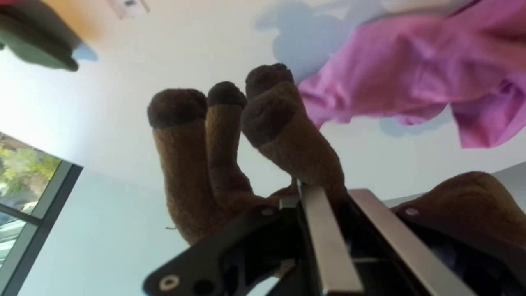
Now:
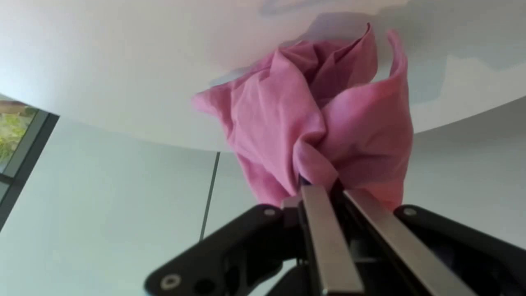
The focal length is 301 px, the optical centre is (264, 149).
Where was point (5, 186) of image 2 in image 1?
[34, 227]
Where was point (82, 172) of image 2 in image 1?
[108, 215]
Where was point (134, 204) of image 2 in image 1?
[157, 247]
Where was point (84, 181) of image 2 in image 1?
[110, 224]
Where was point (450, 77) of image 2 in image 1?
[439, 155]
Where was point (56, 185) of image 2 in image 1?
[83, 227]
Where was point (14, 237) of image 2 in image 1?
[41, 279]
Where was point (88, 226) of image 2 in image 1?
[113, 269]
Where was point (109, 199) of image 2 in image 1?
[133, 242]
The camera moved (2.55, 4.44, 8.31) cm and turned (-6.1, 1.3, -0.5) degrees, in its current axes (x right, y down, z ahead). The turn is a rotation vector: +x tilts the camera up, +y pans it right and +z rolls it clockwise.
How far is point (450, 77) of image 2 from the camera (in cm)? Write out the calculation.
In image 1: (439, 155)
Lens distortion: small
Corrected for the turn = (439, 155) rotated by (6.1, -1.3, 0.5) degrees = (431, 125)
Shift in y = 125 − 77 = 48 px
Pixels from centre = 125 − 149 = -24 px
Depth = (focal length × move down − pixels from centre × move ahead) / shift = (301 × 4.44 − (-24) × 8.31) / 48 = (1336.44 − (-199.44)) / 48 = 1535.88 / 48 = 32.0 cm
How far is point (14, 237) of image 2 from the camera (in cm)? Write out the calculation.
In image 1: (41, 279)
Lens distortion: small
Corrected for the turn = (41, 279) rotated by (6.1, -1.3, 0.5) degrees = (38, 242)
Shift in x = 38 − 14 = 24 px
Pixels from centre = 38 − 264 = -226 px
Depth = (focal length × move right − pixels from centre × move ahead) / shift = (301 × 2.55 − (-226) × 8.31) / 24 = (767.55 − (-1878.06)) / 24 = 2645.61 / 24 = 110.2 cm
